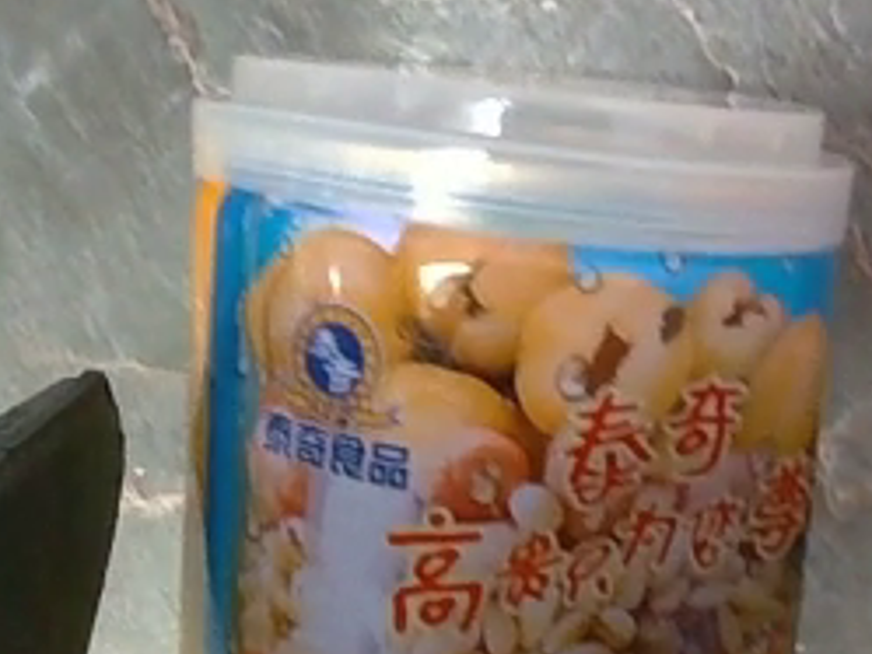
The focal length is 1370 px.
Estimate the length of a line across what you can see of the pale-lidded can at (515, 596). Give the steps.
Actual span ~ 5.9 cm
Opposite edges: (188, 580), (796, 611)
Span in the image = sqrt((796 - 188)**2 + (611 - 580)**2) = 609 px
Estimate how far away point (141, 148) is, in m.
0.18
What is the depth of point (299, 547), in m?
0.12
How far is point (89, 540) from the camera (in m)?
0.14
